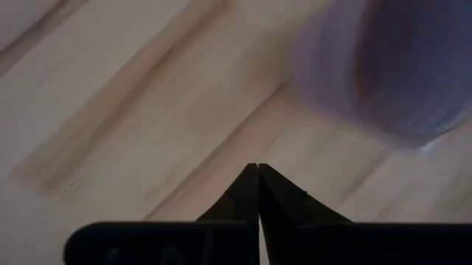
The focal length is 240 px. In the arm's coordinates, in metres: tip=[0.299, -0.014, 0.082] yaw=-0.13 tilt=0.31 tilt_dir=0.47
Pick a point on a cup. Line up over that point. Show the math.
Cup: at (399, 66)
Going straight down, the gripper lands at: (221, 139)
Offset right in the image ≈ 0.171 m
Offset up in the image ≈ 0.063 m
Image right, in the arm's axes = (cos(yaw), sin(yaw)) = (cos(-0.13), sin(-0.13)) = (0.992, -0.130)
Image up, in the arm's axes = (-sin(yaw), cos(yaw)) = (0.130, 0.992)
Move = offset right × image right + offset up × image up = 0.171 × (0.992, -0.130) + 0.063 × (0.130, 0.992) = (0.178, 0.040) m
Goal = tip + move = (0.299, -0.014) + (0.178, 0.040) = (0.477, 0.026) m
Length of the move = √(0.178² + 0.040²) = 0.182 m
Already lined up (within 0.02 m)? 0.182 ≥ 0.02, so no
